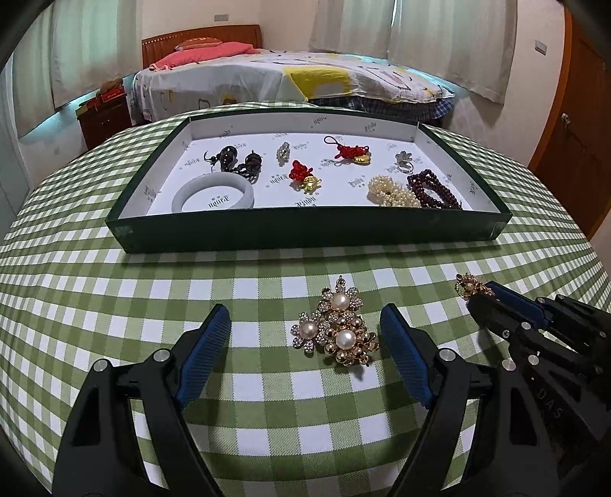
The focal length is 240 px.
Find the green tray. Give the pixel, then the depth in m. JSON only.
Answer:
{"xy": [306, 233], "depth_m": 0.145}

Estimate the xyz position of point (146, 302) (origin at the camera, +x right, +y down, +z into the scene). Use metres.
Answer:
(-0.099, 0.035, 0.119)

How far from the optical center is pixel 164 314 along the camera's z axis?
0.381ft

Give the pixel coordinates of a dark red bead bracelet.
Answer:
(434,189)

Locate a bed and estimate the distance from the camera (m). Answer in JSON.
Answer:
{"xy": [286, 84], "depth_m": 0.421}

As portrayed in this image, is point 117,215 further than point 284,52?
No

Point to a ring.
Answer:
(404, 163)

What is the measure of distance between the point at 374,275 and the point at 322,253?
1.45 inches

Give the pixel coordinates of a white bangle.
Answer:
(213,194)

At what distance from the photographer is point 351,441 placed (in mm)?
80

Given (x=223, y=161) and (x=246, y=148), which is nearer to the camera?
(x=223, y=161)

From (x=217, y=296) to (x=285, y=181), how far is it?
12.2cm

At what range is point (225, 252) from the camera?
15.0 centimetres

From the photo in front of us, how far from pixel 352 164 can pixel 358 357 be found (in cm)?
19.6

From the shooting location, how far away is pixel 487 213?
5.67 inches

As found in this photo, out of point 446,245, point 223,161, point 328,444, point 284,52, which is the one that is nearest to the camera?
point 328,444

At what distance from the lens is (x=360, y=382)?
10.1 centimetres

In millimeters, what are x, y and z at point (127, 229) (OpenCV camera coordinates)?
(-117, -11, 122)

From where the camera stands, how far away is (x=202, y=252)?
0.488ft

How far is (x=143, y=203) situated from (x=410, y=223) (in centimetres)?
21.0

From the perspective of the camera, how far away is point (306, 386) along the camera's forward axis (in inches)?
3.89

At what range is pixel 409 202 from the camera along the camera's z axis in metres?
0.17

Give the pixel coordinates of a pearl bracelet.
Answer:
(391, 195)
